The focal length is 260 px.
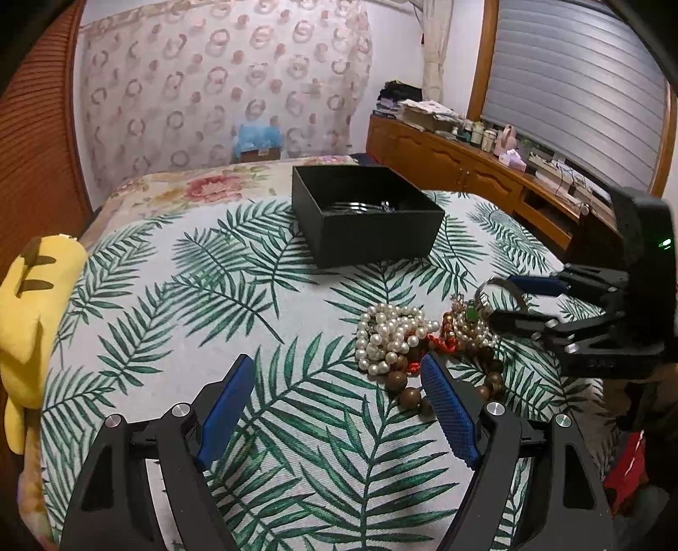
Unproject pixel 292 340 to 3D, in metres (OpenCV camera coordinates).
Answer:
(-0.033, 0.036, 0.180)

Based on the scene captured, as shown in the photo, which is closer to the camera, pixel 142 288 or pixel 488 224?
pixel 142 288

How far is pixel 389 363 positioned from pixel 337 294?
3.03 inches

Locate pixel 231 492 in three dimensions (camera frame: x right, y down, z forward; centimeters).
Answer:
(-5.8, 11.0, 10.0)

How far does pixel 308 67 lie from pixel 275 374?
86.22 inches

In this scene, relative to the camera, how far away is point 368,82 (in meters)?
1.696

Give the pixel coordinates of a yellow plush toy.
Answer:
(30, 313)

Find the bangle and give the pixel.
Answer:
(500, 292)

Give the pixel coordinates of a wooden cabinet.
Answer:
(466, 165)

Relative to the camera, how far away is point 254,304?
0.199 meters

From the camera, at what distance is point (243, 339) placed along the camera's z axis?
6.88 inches

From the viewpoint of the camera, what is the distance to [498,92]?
122.2 cm

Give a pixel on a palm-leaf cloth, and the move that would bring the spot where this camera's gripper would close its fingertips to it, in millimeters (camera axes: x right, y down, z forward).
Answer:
(211,296), offset (-105, -28, 68)

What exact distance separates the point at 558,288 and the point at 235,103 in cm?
213.1

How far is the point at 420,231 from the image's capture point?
9.50 inches

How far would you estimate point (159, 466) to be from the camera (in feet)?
0.322

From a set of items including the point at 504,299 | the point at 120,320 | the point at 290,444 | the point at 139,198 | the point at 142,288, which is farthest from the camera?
the point at 139,198

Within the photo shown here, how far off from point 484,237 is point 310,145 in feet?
6.536

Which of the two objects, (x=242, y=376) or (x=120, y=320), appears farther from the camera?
(x=120, y=320)

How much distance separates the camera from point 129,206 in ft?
2.564

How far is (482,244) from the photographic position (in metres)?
0.314
